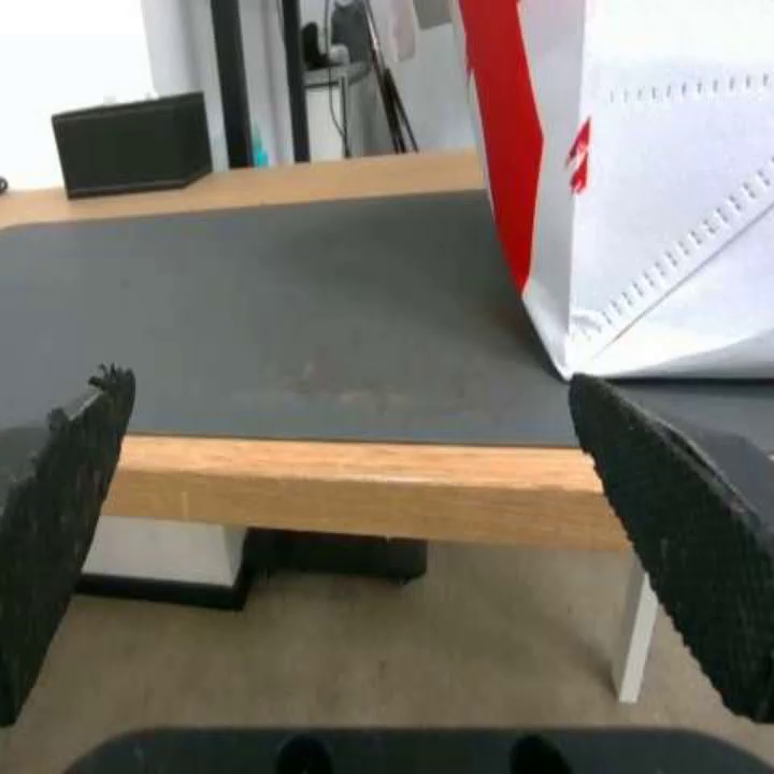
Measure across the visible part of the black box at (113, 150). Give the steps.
Actual size ≈ 22.6 cm
Opposite edges: (59, 159), (207, 137)
Size in the image = √((207 - 59)² + (159 - 137)²) = 150 px
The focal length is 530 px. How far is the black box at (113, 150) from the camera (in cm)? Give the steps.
Distance from the camera = focal length × actual size / size in the image = 530 × 22.6 / 150 = 79.9 cm
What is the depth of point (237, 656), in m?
1.148
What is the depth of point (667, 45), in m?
0.210
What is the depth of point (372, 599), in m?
1.206
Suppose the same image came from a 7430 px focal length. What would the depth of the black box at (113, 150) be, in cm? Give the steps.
Distance from the camera = focal length × actual size / size in the image = 7430 × 22.6 / 150 = 1119.5 cm
